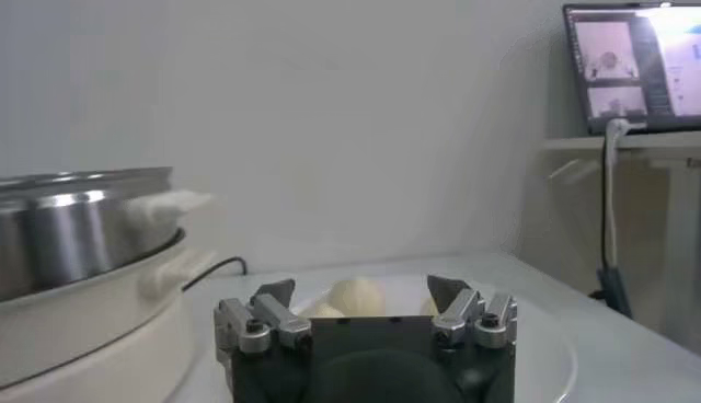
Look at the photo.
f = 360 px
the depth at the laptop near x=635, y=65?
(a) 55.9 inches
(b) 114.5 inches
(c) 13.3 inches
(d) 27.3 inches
d
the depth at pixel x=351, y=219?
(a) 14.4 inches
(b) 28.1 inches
b
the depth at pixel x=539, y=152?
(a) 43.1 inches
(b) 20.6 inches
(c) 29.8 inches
c
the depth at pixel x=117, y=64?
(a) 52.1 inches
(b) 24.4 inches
b
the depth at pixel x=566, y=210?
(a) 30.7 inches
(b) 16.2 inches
a
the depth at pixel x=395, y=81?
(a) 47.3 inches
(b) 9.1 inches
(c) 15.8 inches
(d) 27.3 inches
d
